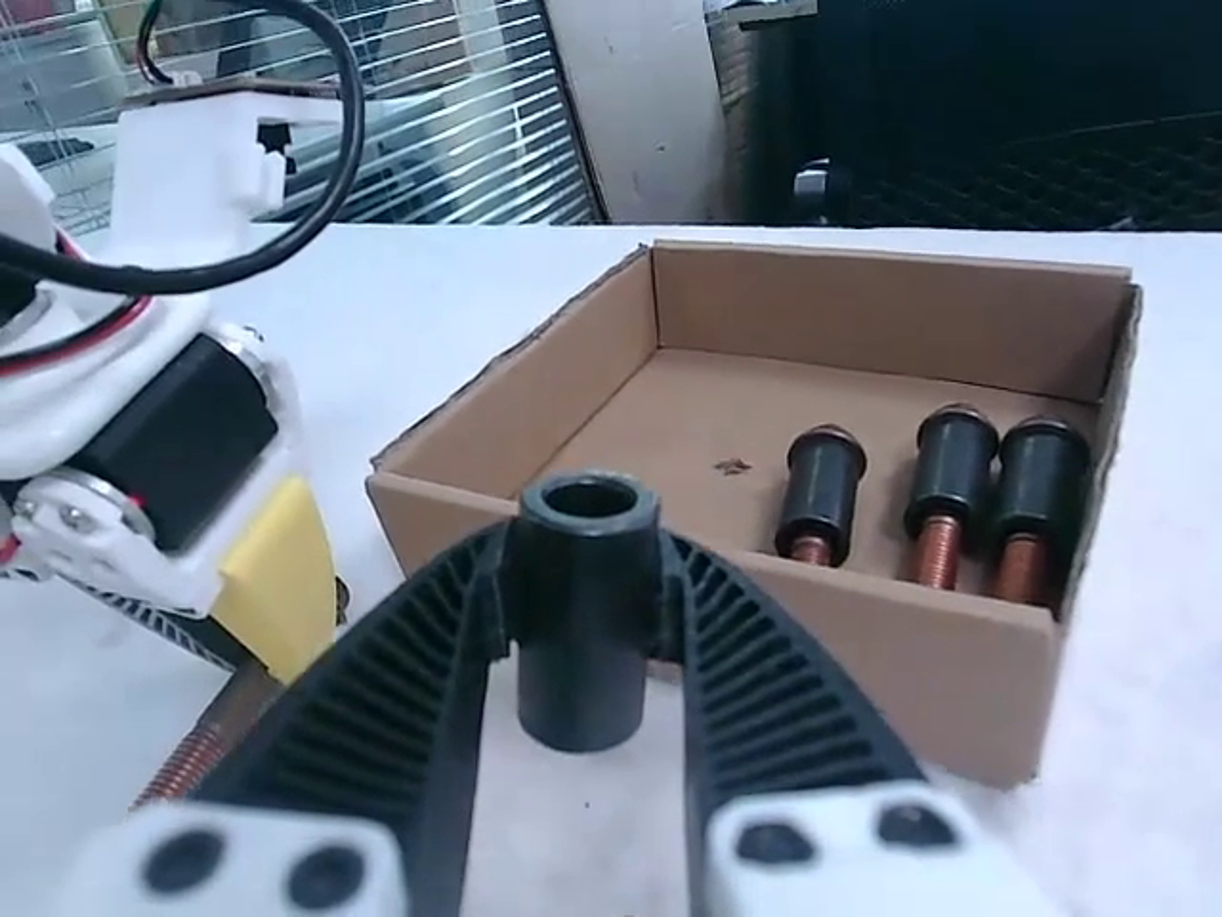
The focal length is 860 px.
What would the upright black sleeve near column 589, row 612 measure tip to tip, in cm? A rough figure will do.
That's around 4 centimeters.
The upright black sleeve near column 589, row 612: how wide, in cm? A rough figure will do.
About 2 centimeters, judging by the image.
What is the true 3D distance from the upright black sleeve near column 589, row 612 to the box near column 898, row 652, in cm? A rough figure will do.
About 7 centimeters.
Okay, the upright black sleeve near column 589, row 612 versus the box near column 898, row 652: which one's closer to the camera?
The upright black sleeve, I think.
